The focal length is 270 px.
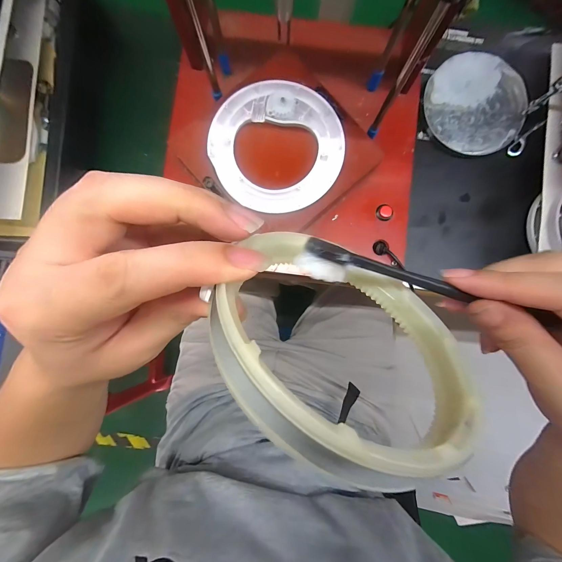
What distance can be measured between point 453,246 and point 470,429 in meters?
0.308

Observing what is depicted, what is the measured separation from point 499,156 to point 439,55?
5.98 inches

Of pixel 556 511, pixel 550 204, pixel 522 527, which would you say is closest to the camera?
pixel 556 511

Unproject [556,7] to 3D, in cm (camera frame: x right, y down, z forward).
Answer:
(37.1, -36.8, 35.9)

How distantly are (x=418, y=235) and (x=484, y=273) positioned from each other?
0.226 meters

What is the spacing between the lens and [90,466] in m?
0.275

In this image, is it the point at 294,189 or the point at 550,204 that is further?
the point at 550,204

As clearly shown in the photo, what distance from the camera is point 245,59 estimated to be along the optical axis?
300 mm

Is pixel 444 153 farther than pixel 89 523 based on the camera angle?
Yes

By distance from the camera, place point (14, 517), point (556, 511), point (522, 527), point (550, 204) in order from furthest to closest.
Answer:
point (550, 204) > point (522, 527) > point (556, 511) > point (14, 517)

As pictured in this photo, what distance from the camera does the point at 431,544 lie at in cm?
24.5

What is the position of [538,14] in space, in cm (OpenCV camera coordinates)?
(35.7, -37.1, 37.1)

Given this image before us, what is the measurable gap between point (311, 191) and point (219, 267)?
196mm

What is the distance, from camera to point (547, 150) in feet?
1.075

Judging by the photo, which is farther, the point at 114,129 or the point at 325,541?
the point at 114,129

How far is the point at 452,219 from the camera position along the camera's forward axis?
0.344m

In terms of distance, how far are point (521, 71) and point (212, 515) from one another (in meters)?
0.616

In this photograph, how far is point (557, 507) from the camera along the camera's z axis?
218 mm

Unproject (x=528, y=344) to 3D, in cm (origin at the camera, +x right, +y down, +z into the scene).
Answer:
(13.2, 3.4, 14.3)

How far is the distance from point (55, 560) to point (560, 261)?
36.3cm

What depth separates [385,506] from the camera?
0.272 m

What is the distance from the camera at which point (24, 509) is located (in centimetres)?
20.6

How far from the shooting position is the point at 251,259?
0.337 feet
